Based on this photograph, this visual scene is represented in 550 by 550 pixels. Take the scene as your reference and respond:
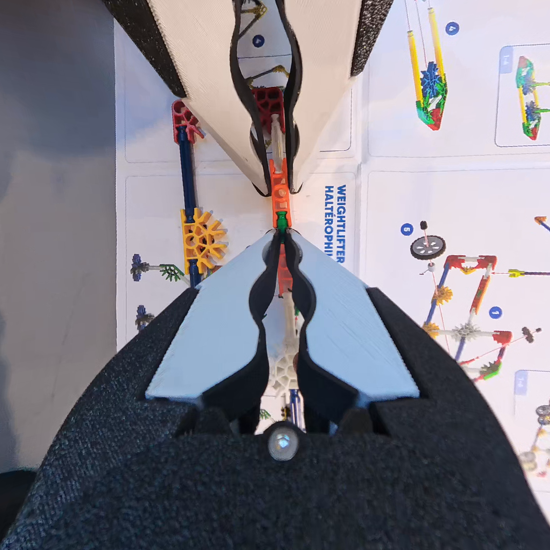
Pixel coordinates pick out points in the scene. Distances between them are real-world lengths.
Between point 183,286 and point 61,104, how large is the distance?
13.3cm

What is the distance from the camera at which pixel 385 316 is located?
8.4 centimetres

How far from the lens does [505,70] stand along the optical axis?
138 mm

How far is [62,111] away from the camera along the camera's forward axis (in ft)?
0.563

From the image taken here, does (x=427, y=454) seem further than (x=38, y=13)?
No

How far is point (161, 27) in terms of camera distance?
0.085 meters

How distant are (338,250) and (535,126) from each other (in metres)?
0.121

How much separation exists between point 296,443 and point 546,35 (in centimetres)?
22.1

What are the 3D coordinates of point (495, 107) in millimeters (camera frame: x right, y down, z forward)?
(117, -89, 140)

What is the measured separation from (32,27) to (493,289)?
0.310 metres

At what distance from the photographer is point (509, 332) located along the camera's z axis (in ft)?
0.491

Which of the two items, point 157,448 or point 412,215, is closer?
point 157,448

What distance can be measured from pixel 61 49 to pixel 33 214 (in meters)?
0.101

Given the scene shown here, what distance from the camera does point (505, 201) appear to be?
0.473 ft

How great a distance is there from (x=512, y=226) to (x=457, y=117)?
0.066 metres

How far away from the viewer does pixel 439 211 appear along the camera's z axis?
14.9cm

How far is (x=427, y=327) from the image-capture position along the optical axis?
6.12 inches

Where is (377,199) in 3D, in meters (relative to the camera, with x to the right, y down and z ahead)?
(0.057, -0.043, 0.153)

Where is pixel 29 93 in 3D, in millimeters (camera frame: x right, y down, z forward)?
(-149, -111, 173)

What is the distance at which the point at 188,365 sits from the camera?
0.072m
